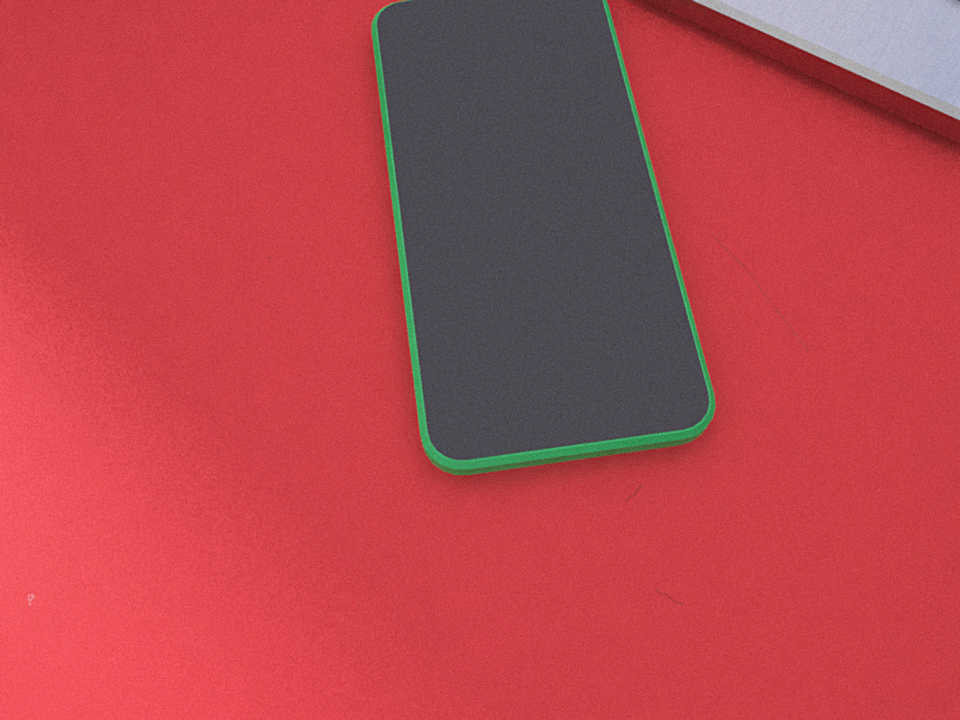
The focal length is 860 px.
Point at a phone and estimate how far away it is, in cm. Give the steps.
Pixel: (531, 238)
Opposite edges: (397, 242), (663, 207)
Apparent span = sqrt((663 - 397)^2 + (242 - 207)^2) = 268 px
Physical span: about 7.6 cm
Depth = focal length * physical span / apparent span = 860 * 7.6 / 268 = 24.4 cm
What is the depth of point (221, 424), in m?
0.228
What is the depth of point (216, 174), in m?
0.260
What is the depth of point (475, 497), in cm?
21.9
